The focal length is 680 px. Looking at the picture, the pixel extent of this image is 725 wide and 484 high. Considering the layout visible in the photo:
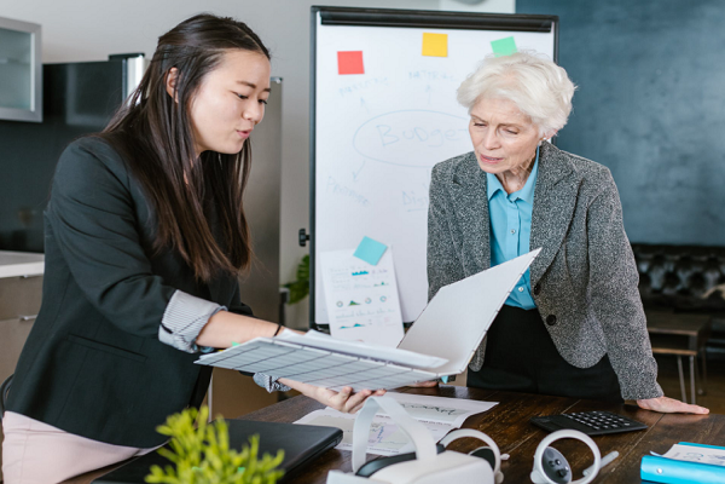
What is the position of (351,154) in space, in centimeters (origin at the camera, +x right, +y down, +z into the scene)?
(-4, -31, 243)

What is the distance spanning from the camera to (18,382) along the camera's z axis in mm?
1070

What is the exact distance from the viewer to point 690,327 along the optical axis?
4.03 meters

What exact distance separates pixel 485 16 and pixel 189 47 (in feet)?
4.99

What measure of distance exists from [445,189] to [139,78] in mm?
1662

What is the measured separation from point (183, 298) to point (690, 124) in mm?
5126

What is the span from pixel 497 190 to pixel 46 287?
3.44 feet

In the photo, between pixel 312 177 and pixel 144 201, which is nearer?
pixel 144 201

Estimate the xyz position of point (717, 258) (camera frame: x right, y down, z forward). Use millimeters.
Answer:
(2615, 120, 5039)

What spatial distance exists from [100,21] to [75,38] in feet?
0.60

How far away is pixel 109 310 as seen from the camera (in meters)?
0.97

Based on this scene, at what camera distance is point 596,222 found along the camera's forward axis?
159cm

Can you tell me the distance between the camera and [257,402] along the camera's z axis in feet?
11.7

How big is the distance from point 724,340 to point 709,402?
761 millimetres

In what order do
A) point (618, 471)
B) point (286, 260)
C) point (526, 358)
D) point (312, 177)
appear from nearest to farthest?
point (618, 471), point (526, 358), point (312, 177), point (286, 260)

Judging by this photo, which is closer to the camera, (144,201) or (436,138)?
(144,201)

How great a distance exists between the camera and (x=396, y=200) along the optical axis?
245cm

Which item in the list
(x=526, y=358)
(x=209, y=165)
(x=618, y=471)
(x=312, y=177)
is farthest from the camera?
(x=312, y=177)

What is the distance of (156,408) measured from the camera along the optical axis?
113cm

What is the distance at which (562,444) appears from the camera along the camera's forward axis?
1.14m

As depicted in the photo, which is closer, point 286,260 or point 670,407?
point 670,407

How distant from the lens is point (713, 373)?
4.91 metres

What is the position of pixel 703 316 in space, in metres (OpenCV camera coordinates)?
(2.26, 0.49, 4.52)
